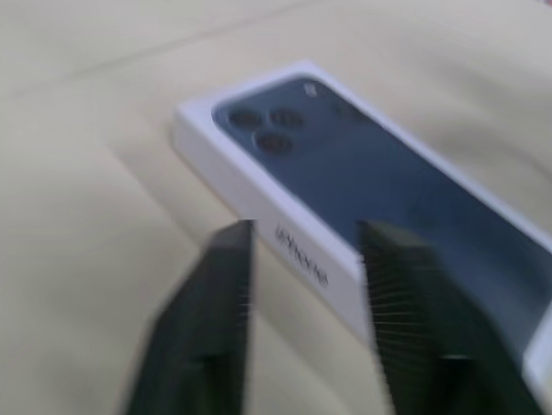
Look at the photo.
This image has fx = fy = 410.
**Question:** 10 centimetres — is the surface at [515, 162] closer than that to the camera? Reply YES or NO.
**Answer:** NO

**Question:** Using depth, how far is the white box near [280, 242] from the surface at [549, 258]? Round it. Write numbers in words.
**Answer:** twelve centimetres

**Question:** How far away does the surface at [492, 233] sit from the point where this was shot? Round it. Write numbers in words.
**Answer:** eighteen centimetres

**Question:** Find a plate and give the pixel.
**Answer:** no plate visible

